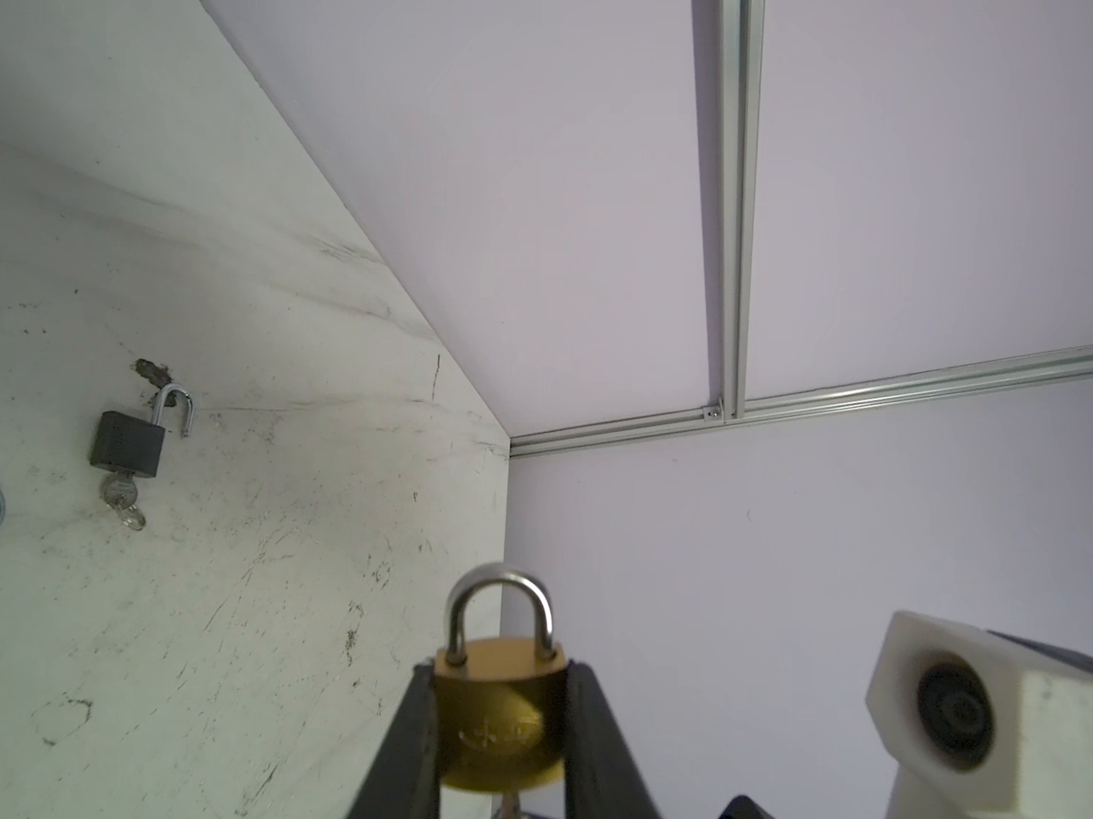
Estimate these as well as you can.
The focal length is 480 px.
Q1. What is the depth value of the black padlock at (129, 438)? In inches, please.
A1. 11

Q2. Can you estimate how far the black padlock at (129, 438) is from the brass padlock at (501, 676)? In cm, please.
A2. 28

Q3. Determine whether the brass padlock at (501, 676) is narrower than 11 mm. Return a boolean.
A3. False

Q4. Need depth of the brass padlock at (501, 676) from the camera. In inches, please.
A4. 3

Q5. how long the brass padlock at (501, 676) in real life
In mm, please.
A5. 40

